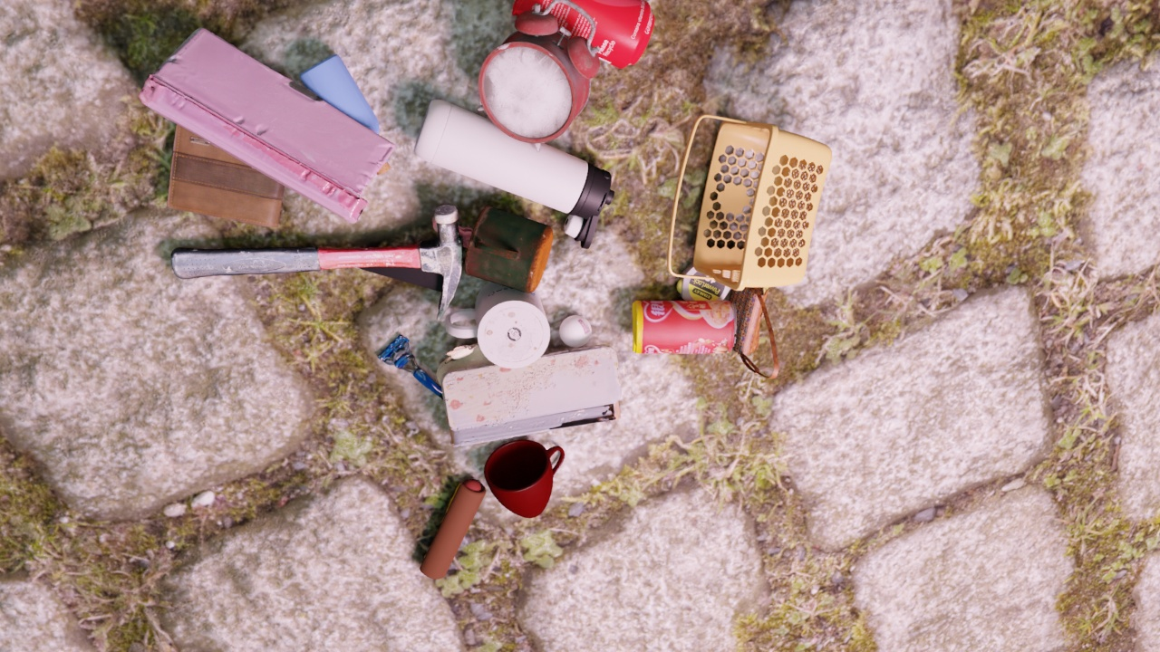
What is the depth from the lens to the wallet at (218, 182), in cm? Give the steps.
Edge pixels: (171, 166), (284, 188)
True span across the view ~ 12.8 cm
Apparent span = sqrt((284 - 171)**2 + (188 - 166)**2) = 115 px
Focal length ~ 830 px
Depth = focal length * true span / apparent span = 830 * 12.8 / 115 = 92.4 cm
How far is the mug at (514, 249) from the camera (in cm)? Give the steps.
Edge pixels: (470, 237), (547, 261)
True span across the view ~ 9.2 cm
Apparent span = sqrt((547 - 470)**2 + (261 - 237)**2) = 81 px
Depth = focal length * true span / apparent span = 830 * 9.2 / 81 = 94.3 cm
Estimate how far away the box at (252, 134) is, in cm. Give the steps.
Edge pixels: (164, 61), (370, 182)
True span across the view ~ 24.9 cm
Apparent span = sqrt((370 - 164)**2 + (182 - 61)**2) = 239 px
Depth = focal length * true span / apparent span = 830 * 24.9 / 239 = 86.5 cm
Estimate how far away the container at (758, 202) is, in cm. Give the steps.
Edge pixels: (767, 124), (732, 289)
True span across the view ~ 19.4 cm
Apparent span = sqrt((767 - 732)**2 + (289 - 124)**2) = 169 px
Depth = focal length * true span / apparent span = 830 * 19.4 / 169 = 95.3 cm
